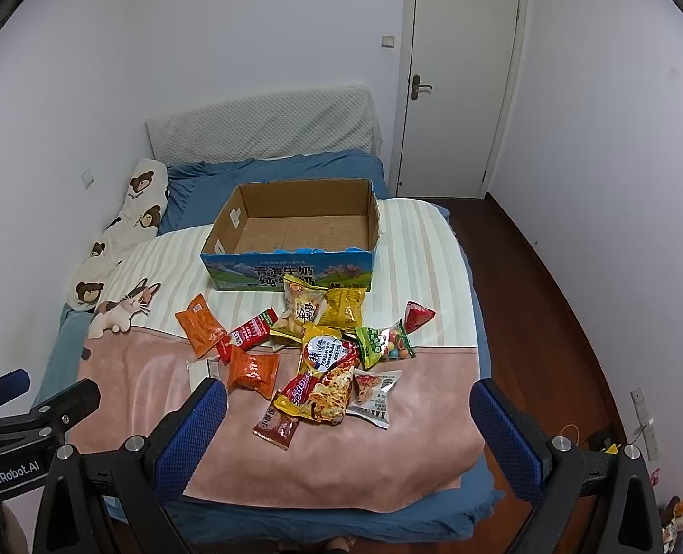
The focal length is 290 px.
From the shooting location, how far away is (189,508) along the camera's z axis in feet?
1.532

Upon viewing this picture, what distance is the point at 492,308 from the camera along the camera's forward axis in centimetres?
152.0

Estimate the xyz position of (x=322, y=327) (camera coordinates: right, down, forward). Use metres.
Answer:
(-0.035, 0.091, 0.521)

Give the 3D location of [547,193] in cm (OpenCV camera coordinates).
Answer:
(131.3, -56.7, 149.2)

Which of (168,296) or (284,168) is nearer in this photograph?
(168,296)

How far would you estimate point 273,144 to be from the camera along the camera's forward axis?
1625 millimetres

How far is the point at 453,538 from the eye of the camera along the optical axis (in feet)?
1.693

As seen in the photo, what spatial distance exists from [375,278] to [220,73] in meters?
1.566

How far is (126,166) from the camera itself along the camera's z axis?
4.137 feet

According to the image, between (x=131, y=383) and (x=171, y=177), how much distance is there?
5.044ft

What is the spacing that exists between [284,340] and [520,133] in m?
2.058

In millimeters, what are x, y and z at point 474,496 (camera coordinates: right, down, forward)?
(317, 514, 497)

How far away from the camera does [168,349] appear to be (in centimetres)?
50.0

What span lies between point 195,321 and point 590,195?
185.2 centimetres

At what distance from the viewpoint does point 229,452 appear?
401 mm

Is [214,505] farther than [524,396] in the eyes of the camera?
No

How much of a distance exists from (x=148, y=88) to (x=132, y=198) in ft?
2.401

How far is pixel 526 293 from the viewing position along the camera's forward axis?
5.249ft

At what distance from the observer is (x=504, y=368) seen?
4.160 feet

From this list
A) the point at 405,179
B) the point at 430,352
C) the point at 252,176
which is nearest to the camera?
the point at 430,352

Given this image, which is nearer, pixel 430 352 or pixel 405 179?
pixel 430 352

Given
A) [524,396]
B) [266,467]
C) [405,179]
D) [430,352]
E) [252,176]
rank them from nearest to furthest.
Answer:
[266,467]
[430,352]
[524,396]
[252,176]
[405,179]

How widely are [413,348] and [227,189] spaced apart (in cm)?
132.3
